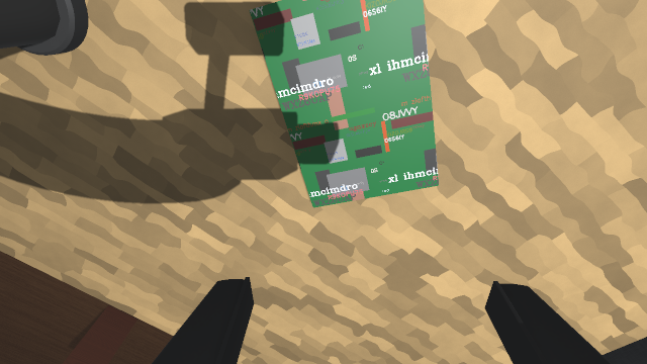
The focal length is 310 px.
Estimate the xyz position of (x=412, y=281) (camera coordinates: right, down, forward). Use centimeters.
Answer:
(12.7, 14.1, 44.0)

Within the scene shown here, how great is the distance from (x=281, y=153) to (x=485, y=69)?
0.733ft

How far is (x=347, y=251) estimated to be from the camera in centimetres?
41.9

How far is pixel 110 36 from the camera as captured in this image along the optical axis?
0.990ft

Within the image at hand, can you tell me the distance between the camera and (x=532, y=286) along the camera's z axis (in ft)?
1.414

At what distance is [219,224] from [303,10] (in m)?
0.278

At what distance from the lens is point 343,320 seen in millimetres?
491

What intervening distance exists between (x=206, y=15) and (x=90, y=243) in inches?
14.29

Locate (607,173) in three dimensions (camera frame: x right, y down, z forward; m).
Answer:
(0.312, -0.009, 0.341)

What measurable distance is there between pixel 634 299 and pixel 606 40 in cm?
37.4

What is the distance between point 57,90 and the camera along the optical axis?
33.2cm

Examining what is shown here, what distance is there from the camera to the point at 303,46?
10.91 inches

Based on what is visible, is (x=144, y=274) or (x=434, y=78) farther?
(x=144, y=274)

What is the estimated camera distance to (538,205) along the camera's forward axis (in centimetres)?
36.6

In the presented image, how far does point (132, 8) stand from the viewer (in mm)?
288

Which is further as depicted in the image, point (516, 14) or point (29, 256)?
point (29, 256)

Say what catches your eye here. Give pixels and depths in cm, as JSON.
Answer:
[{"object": "book", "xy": [353, 94], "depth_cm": 29.6}]

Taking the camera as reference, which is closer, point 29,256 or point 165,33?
point 165,33
